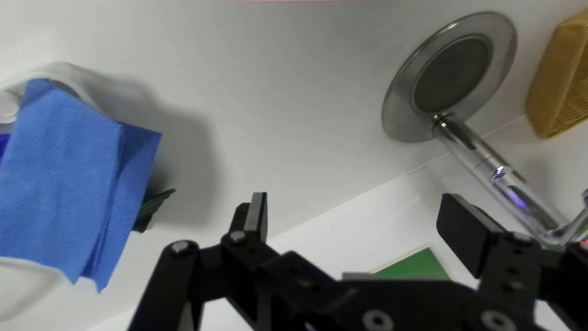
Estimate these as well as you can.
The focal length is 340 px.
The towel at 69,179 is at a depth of 34.1 centimeters.
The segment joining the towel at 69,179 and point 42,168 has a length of 2.5 centimeters.
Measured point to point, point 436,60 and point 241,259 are 47.2 centimeters apart.
